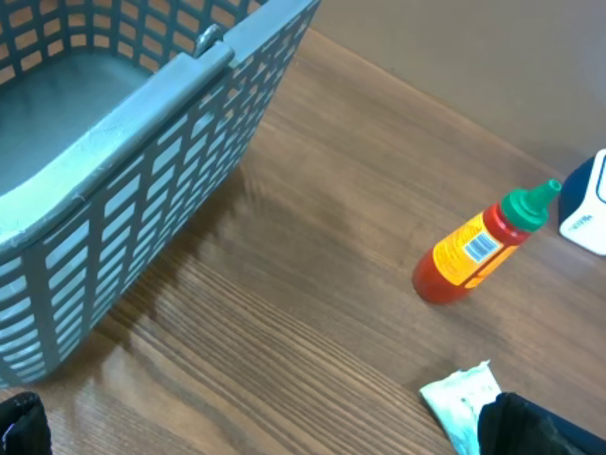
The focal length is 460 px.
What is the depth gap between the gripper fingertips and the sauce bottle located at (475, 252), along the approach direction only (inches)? 12.8 inches
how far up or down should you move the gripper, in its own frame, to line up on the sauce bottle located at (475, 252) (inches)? down: 4.7 inches
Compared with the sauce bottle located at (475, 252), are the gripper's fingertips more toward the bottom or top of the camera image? bottom
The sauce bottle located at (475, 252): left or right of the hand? right
